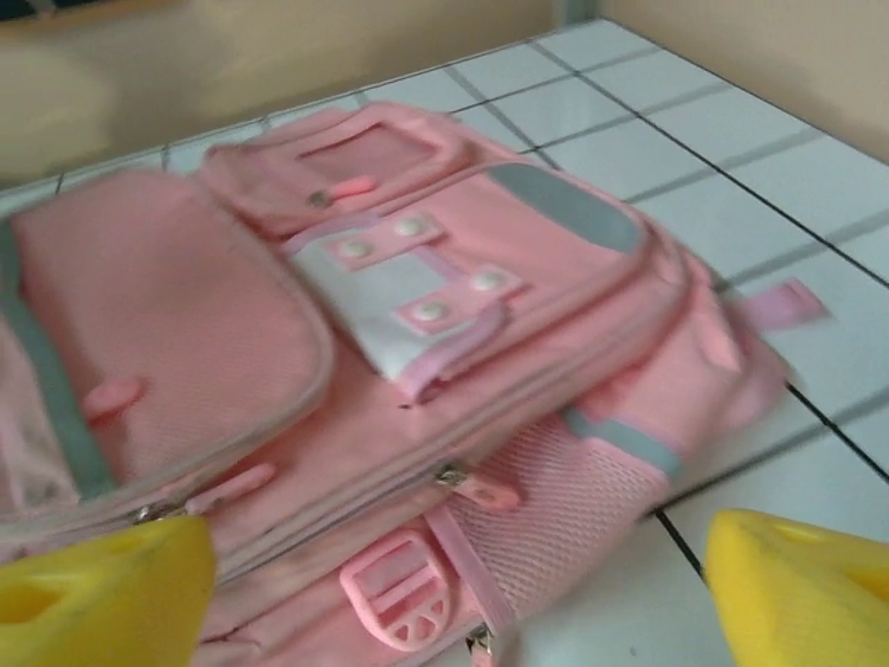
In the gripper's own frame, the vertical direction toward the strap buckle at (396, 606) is down.
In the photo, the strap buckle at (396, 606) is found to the left of the gripper.
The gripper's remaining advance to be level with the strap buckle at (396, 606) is 2.4 in.
